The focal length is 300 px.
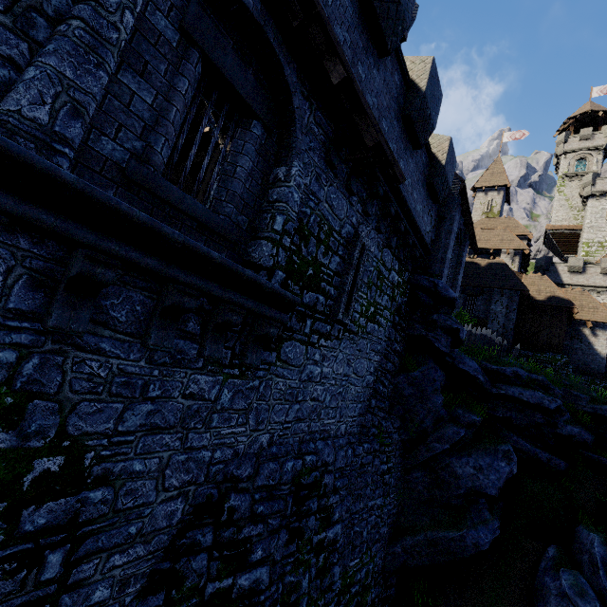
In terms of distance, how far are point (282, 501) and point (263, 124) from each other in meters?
7.19

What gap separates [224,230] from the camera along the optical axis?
4953 mm

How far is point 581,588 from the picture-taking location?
8.80m

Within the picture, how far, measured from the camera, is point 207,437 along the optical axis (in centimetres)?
487

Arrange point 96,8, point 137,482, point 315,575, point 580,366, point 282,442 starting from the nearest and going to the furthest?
point 96,8 → point 137,482 → point 282,442 → point 315,575 → point 580,366

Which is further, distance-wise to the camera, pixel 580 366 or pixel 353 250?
pixel 580 366

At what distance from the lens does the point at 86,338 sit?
132 inches

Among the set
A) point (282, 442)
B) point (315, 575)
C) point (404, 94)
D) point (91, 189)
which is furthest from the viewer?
point (404, 94)

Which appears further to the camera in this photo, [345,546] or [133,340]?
[345,546]

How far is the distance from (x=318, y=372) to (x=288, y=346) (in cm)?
146

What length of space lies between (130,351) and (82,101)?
2644mm

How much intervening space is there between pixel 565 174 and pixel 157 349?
65.2m

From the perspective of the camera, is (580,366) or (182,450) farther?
(580,366)

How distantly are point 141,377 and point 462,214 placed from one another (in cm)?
1779

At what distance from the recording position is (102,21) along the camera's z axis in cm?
293

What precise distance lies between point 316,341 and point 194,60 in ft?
17.9

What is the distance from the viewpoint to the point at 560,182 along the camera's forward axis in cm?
4841

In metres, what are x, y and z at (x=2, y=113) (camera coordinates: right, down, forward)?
(-2.50, -1.58, 2.52)

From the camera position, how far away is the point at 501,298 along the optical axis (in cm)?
2288

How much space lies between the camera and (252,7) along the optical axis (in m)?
4.39

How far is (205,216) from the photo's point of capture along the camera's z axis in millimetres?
4641

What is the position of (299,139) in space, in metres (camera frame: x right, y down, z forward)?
(-0.08, -3.00, 5.56)

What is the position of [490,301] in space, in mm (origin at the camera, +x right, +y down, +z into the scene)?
(14427, -183, 23375)
